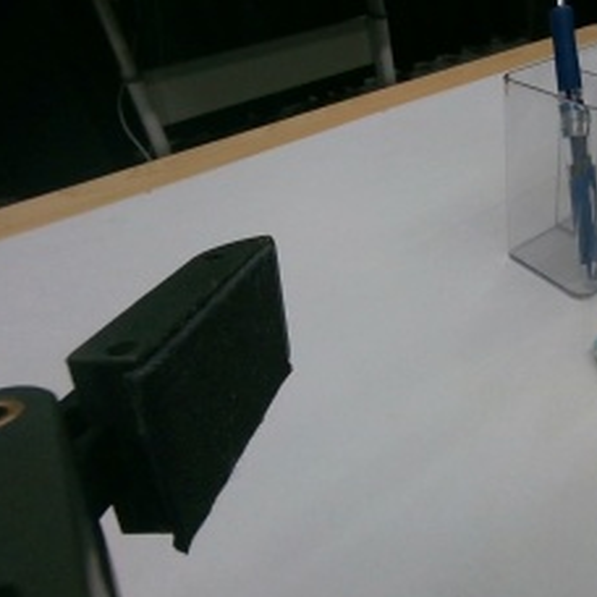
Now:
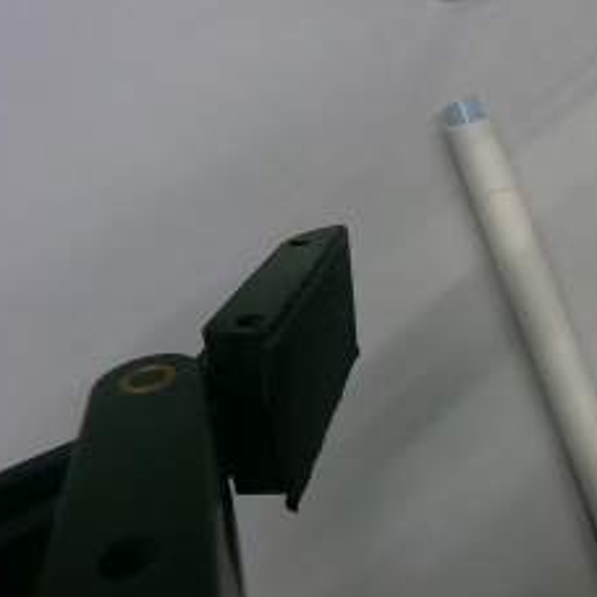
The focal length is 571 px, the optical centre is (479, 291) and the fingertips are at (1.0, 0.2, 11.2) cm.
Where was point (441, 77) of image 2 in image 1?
[584, 333]
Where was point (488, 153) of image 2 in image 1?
out of view
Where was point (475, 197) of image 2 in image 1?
out of view
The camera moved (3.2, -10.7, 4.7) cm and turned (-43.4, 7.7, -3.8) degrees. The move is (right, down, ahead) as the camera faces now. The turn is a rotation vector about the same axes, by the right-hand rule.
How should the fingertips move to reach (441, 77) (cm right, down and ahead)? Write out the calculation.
Match in image 1: (584, 333)
Lens distortion: small
Without the rotation = (584, 333) rotated by (43.4, -7.7, 3.8) degrees = (534, -164)
Parallax in y = -164 - 77 = -241 px
Pixels from centre = -164 - 291 = -455 px
Depth = (focal length * move down - pixels from centre * move ahead) / parallax = (571 * (-10.7) - (-455) * 4.7) / (-241) = (-6109.7 - (-2138.5)) / (-241) = -3971.2 / (-241) = 16.5 cm
Right of the camera = (x - centre x) * depth / focal length = (441 - 479) * 16.5 / 571 = -1.1 cm
Down from the camera = (y - centre y) * depth / focal length = (77 - 291) * 16.5 / 571 = -6.2 cm
From the fingertips = (right, down, depth) - fingertips = (-1.1, -6.2, 16.5) - (1.0, 0.2, 11.2) = (-2.1, -6.4, 5.3) cm
Would closing now pinch that exact spot? no
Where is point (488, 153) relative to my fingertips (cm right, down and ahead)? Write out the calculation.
Match in image 1: out of view, so can't triangulate
Estimated depth ≈ 15.4 cm
Right of the camera = (x - centre x) * depth / focal length = (488 - 479) * 15.4 / 571 = 0.2 cm
Down from the camera = (y - centre y) * depth / focal length = (153 - 291) * 15.4 / 571 = -3.7 cm
From the fingertips = (right, down, depth) - fingertips = (0.2, -3.7, 15.4) - (1.0, 0.2, 11.2) = (-0.8, -3.9, 4.2) cm
Would closing now pinch that exact spot? no
